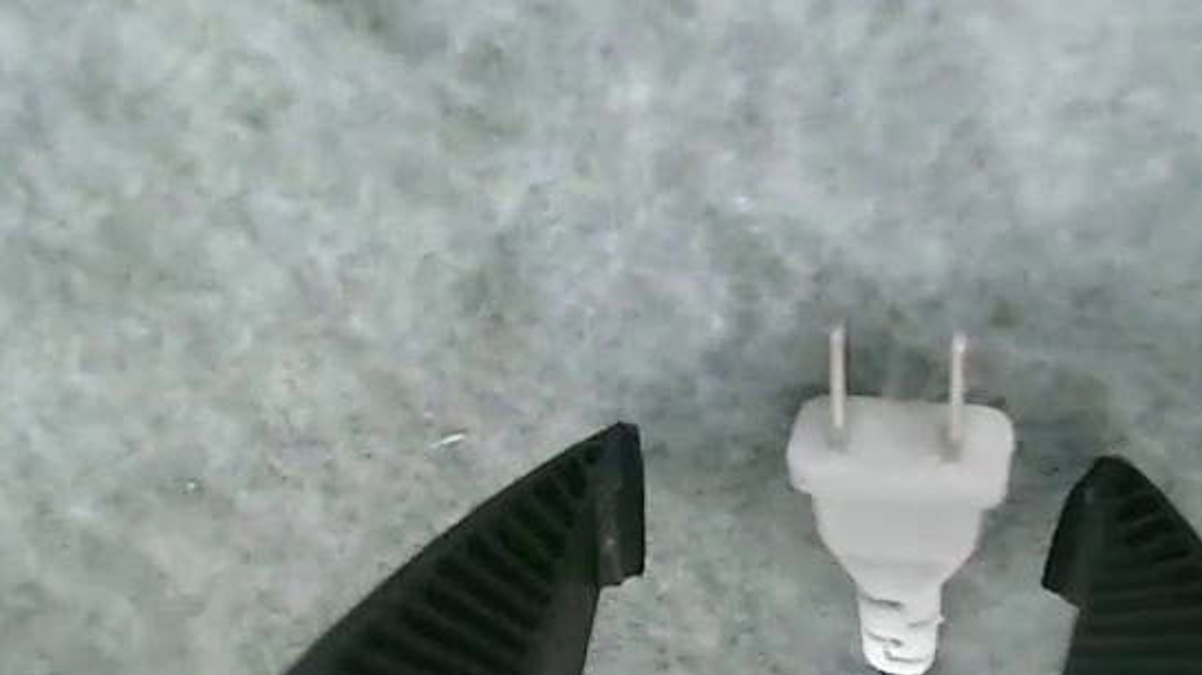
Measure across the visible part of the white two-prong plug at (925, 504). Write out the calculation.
True size ≈ 2.5 cm
Opposite edges: (827, 546), (1012, 468)
Apparent size = √((1012 − 827)² + (546 − 468)²) = 201 px
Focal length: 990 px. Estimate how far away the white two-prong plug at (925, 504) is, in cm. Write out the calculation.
Distance = focal length × true size ÷ apparent size = 990 × 2.5 ÷ 201 = 12.3 cm
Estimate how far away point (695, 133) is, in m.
0.106
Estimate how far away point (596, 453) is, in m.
0.118
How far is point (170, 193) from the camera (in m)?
0.114
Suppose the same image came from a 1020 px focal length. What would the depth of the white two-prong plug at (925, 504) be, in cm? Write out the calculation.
Distance = focal length × true size ÷ apparent size = 1020 × 2.5 ÷ 201 = 12.7 cm
